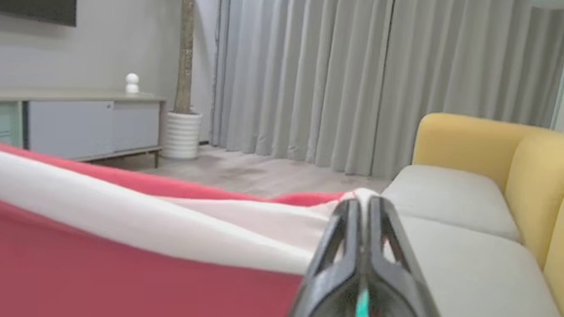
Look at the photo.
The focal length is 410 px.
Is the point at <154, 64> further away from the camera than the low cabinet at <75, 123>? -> Yes.
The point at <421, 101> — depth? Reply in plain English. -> Roughly 3.30 meters from the viewpoint.
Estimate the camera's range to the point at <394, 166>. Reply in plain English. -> That's 3.45 meters.
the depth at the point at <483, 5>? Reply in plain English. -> Looks like 3.04 meters.
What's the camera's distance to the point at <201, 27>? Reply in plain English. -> Depth: 3.69 meters.
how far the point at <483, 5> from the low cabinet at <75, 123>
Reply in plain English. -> About 2.89 meters.
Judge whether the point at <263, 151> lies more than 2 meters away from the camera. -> Yes.
